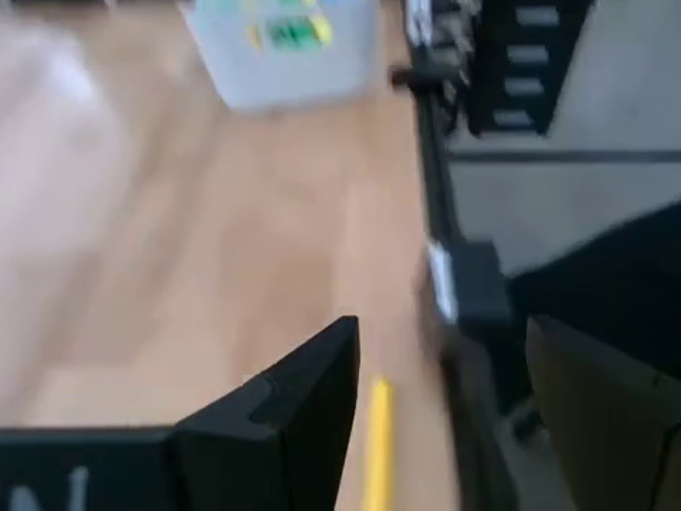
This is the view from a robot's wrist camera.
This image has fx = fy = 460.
(1) I need to line up with the yellow marker at column 378, row 484. How far sideways?
Solution: 22 millimeters to the left.
(2) I need the approach-axis distance from the fingertips to the yellow marker at column 378, row 484.
Solution: About 57 millimeters.
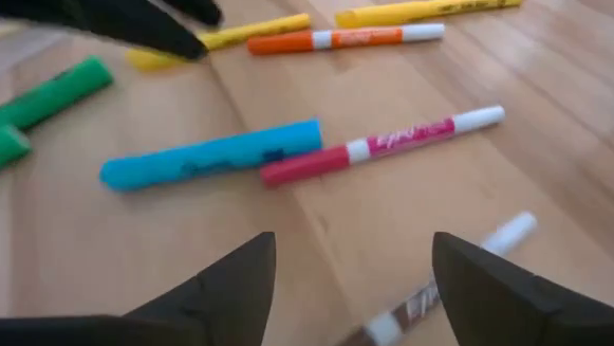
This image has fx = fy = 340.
(3) I need to line up with the yellow marker at column 141, row 59. How far sideways?
Solution: 143 millimeters to the left.
(4) I need the approach-axis distance from the fingertips to the blue marker at column 244, row 150.
Solution: About 79 millimeters.
